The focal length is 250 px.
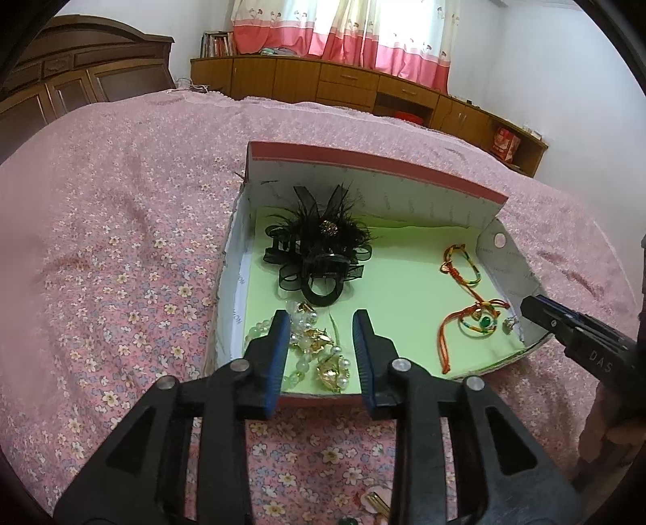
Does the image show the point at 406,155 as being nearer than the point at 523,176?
Yes

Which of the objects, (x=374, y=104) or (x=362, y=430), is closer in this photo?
(x=362, y=430)

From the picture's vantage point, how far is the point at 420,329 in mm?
176

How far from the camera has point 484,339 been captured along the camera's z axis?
176 millimetres

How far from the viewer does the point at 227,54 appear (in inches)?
61.62

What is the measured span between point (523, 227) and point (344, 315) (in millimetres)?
408

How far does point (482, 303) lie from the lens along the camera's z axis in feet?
0.64

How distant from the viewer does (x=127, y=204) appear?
8.75 inches

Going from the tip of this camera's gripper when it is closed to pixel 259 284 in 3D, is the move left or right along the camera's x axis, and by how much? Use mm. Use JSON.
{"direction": "left", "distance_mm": 45}

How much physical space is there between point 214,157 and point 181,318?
27.4cm

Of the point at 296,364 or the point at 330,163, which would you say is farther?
the point at 330,163

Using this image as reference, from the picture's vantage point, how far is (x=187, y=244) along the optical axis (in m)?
0.19

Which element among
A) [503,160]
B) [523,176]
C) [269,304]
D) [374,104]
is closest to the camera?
[269,304]

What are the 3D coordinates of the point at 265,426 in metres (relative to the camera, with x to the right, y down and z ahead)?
(-0.031, 0.095, 0.114)

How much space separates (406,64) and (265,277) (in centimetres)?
261.9

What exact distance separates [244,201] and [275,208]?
33 millimetres

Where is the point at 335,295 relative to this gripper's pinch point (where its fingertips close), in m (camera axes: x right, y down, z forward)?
(0.012, -0.007, 0.048)

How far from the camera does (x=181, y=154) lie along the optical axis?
32.8cm

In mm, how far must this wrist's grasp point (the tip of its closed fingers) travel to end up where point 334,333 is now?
38

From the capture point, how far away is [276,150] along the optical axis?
0.570ft

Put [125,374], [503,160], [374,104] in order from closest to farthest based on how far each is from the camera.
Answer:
[125,374] → [503,160] → [374,104]

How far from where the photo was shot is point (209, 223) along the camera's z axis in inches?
8.85

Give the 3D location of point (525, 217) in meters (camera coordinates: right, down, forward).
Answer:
(0.413, -0.081, 0.366)

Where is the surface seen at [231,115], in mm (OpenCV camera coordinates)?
(-200, -323, 472)

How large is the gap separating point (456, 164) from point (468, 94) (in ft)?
8.42

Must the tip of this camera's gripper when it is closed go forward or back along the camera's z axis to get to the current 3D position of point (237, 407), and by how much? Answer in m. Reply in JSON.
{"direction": "back", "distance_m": 0.070}

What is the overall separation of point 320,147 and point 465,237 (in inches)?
7.74
